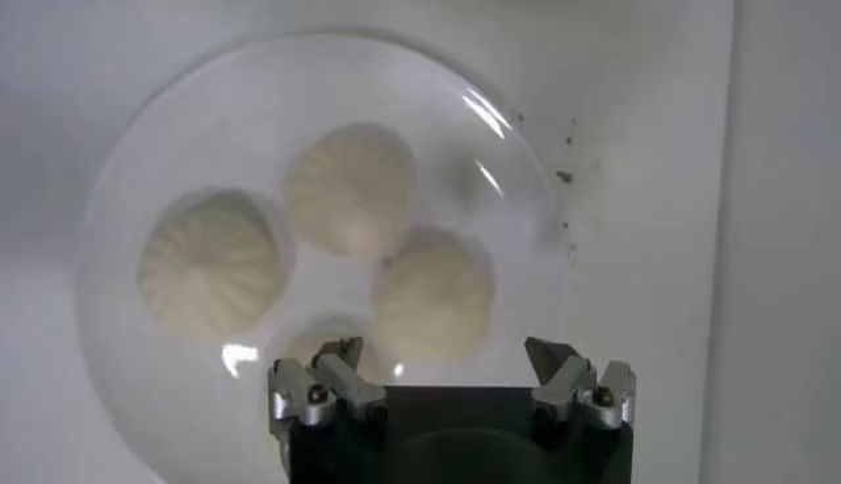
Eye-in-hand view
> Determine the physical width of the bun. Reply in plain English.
Close to 8.9 cm.
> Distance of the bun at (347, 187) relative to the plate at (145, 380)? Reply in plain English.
It comes to 17.8 cm.
